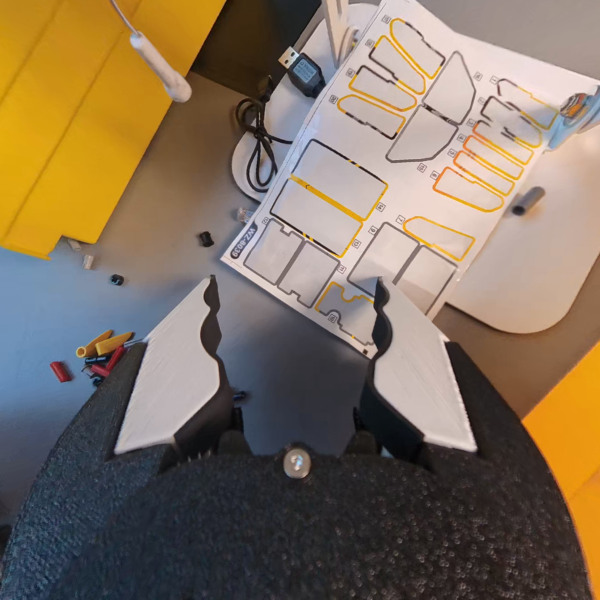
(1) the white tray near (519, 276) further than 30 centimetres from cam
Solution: nope
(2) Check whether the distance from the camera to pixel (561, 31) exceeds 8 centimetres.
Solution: yep
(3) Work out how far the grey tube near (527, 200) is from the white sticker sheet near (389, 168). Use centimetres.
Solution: 8.1 centimetres
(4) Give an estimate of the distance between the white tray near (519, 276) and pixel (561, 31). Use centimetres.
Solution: 16.9 centimetres
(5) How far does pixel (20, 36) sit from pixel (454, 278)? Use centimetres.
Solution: 23.5 centimetres
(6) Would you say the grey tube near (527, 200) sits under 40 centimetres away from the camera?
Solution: yep
